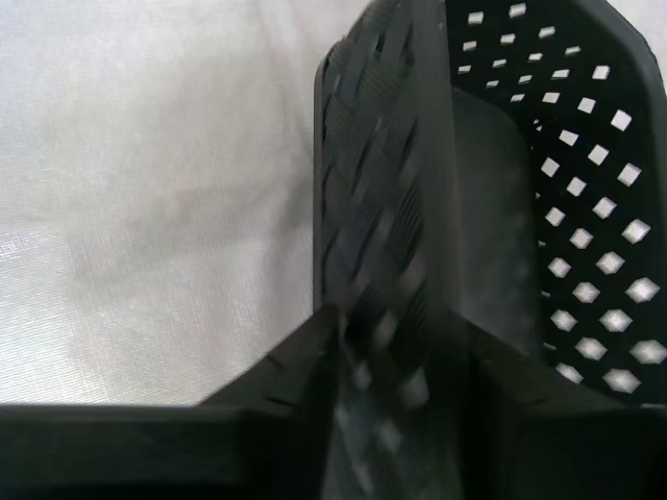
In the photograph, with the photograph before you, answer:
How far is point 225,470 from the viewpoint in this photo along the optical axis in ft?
0.115

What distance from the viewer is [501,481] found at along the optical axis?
2.55 inches

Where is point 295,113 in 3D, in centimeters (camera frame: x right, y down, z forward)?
(-1.9, -5.9, 17.0)

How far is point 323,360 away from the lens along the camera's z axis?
0.073m

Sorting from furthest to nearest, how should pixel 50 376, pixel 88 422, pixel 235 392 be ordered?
pixel 50 376 → pixel 235 392 → pixel 88 422

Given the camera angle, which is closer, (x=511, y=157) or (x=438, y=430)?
(x=438, y=430)

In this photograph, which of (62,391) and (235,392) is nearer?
(235,392)

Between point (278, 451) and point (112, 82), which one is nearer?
point (278, 451)

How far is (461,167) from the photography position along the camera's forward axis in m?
0.176

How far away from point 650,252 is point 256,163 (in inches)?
5.98

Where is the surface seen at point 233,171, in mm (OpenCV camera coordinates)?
(-43, -33, 162)

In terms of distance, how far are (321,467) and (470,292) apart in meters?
0.114

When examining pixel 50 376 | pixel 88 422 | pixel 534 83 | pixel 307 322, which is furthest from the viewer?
pixel 534 83

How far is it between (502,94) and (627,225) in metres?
0.075

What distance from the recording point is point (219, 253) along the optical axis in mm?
158

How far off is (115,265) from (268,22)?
11.6cm

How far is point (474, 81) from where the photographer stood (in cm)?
17.4

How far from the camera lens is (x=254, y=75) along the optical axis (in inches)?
6.57

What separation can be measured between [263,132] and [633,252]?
0.494 ft

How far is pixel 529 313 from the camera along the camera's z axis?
18.2 centimetres

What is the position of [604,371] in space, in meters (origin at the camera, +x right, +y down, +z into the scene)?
(0.105, 0.047, 0.161)

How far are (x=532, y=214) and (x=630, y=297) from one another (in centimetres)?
5.4

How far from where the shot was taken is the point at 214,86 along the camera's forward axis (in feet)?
0.535
